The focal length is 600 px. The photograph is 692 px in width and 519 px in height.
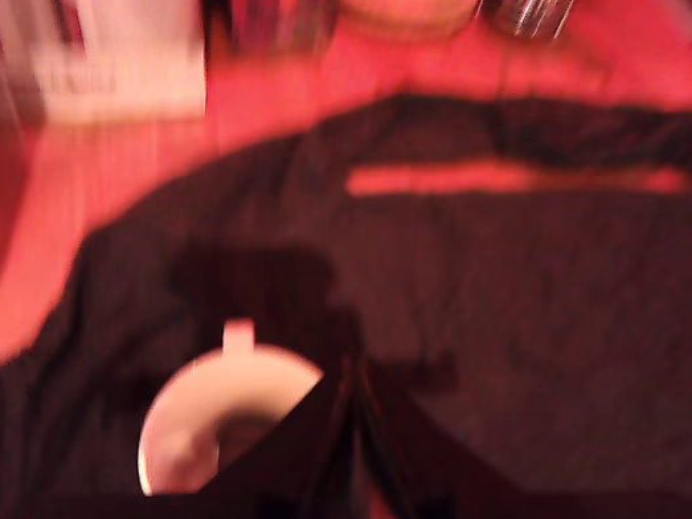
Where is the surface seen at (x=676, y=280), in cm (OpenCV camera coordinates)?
(23.1, 1.4, 42.8)

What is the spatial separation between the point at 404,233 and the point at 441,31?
26.6 cm

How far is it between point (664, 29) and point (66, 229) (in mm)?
631

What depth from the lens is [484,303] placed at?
39.5 centimetres

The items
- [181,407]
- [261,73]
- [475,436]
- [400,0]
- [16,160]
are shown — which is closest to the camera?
[181,407]

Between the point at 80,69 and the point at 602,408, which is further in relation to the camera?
the point at 80,69

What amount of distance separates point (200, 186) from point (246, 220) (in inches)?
1.50

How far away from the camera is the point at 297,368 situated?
0.265 meters

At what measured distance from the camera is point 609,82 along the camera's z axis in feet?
1.890

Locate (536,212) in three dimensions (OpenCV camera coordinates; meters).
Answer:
(0.142, -0.035, 0.450)

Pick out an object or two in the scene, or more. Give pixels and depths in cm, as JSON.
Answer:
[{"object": "cup", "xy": [199, 419], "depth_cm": 26.2}]

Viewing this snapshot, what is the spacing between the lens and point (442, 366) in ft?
1.191

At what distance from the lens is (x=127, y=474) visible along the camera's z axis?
29.3 cm

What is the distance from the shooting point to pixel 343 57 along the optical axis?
543 millimetres

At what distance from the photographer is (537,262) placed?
42.1 centimetres

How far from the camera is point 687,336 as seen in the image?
0.399 meters

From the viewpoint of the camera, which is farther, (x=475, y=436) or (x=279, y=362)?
(x=475, y=436)

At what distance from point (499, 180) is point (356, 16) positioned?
22.1 cm
